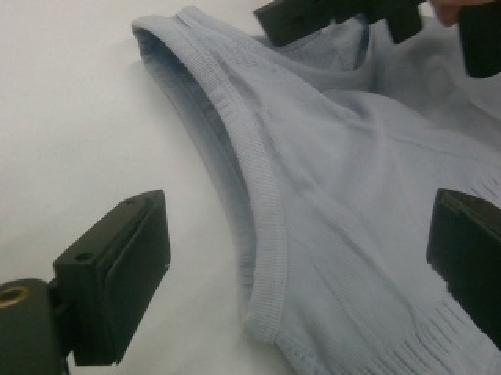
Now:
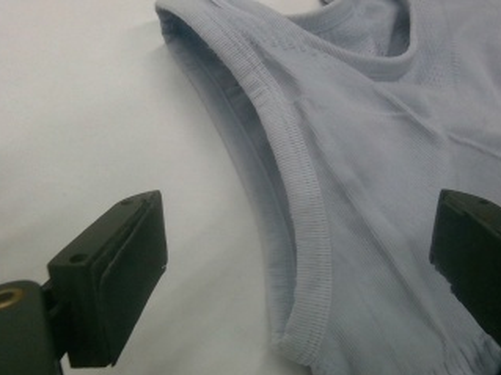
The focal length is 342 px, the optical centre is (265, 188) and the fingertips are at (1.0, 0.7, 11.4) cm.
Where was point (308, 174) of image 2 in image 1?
[266, 173]
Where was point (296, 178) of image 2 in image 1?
[255, 175]
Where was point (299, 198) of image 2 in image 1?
[258, 193]
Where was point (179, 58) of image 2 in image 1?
[157, 76]
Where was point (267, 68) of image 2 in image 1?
[232, 83]
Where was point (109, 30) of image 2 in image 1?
[88, 49]
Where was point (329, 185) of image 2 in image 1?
[285, 182]
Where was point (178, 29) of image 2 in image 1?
[154, 47]
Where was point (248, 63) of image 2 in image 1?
[216, 78]
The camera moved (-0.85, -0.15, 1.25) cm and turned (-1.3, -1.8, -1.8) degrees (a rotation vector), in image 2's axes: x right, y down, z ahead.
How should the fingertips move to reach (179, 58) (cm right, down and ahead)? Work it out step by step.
Same point in image 1: (157, 76)
Lens distortion: small
Without the rotation = (157, 76) rotated by (1.3, 1.8, 1.8) degrees = (172, 65)
Shift in x = 172 - 179 = -7 px, too small to triangulate
Estimated depth: about 20.5 cm
Right of the camera = (x - centre x) * depth / focal length = (179 - 265) * 20.5 / 342 = -5.2 cm
Down from the camera = (y - centre y) * depth / focal length = (58 - 188) * 20.5 / 342 = -7.8 cm
From the fingertips = (right, down, depth) - fingertips = (-5.2, -7.8, 20.5) - (1.0, 0.7, 11.4) = (-6.2, -8.5, 9.1) cm
If I closed now, would that point be between the fingertips? no
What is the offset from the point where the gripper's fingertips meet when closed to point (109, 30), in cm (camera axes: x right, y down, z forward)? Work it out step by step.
Same point in image 1: (88, 49)
Lens distortion: small
Without the rotation = (88, 49) rotated by (1.3, 1.8, 1.8) degrees = (104, 37)
Shift in y = 37 - 30 = 7 px, too small to triangulate
Estimated depth: about 20.7 cm
Right of the camera: about -9.6 cm
Down from the camera: about -9.7 cm
From the fingertips = (right, down, depth) - fingertips = (-9.6, -9.7, 20.7) - (1.0, 0.7, 11.4) = (-10.6, -10.4, 9.3) cm
If I closed now, would that point be between the fingertips? no
